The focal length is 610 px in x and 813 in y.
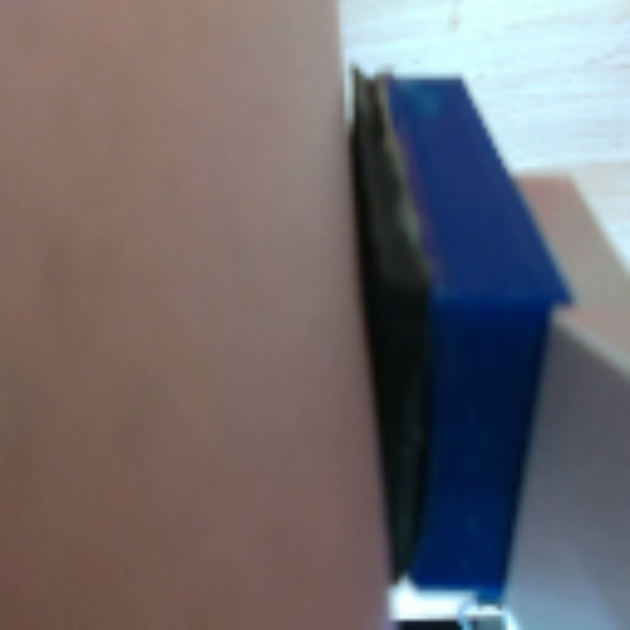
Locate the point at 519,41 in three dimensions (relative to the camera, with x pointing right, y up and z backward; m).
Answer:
(0.123, 0.123, -0.372)

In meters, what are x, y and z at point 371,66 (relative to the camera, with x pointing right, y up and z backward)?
(0.035, 0.115, -0.379)

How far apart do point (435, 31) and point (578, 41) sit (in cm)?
8.6

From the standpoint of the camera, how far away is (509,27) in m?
0.37

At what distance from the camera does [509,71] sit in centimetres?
38.0

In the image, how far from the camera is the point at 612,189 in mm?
415

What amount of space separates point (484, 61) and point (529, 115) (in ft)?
0.14

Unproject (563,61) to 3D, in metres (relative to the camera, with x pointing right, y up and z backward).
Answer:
(0.152, 0.116, -0.376)

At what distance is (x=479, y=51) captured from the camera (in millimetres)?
375

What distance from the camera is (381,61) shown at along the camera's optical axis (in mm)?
377

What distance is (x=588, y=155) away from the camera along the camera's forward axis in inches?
15.89

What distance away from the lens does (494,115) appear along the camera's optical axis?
0.39 metres

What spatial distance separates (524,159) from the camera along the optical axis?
40.6cm

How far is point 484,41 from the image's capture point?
14.64 inches
